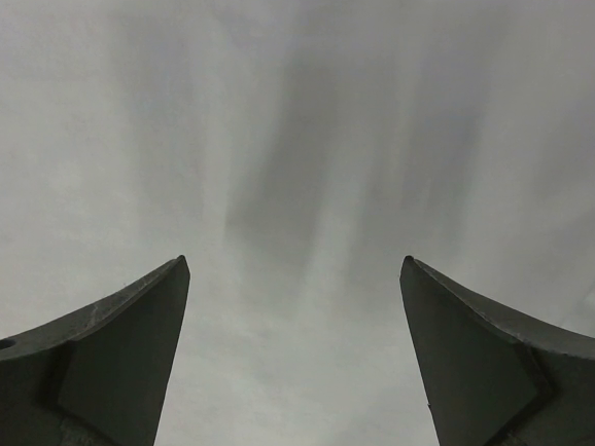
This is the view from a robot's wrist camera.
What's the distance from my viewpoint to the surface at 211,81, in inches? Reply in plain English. The surface at 211,81 has a depth from the camera of 6.2 in.
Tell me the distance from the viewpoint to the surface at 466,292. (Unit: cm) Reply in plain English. The surface at 466,292 is at a depth of 10.9 cm.
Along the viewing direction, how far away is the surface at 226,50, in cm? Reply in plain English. The distance from the camera to the surface at 226,50 is 15.3 cm.
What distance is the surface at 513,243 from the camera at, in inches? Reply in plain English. The camera sees the surface at 513,243 at a depth of 6.6 in.
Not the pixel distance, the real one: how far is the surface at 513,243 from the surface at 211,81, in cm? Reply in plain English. A string stretched from the surface at 513,243 to the surface at 211,81 would measure 14.0 cm.
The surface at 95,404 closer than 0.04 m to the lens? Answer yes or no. no
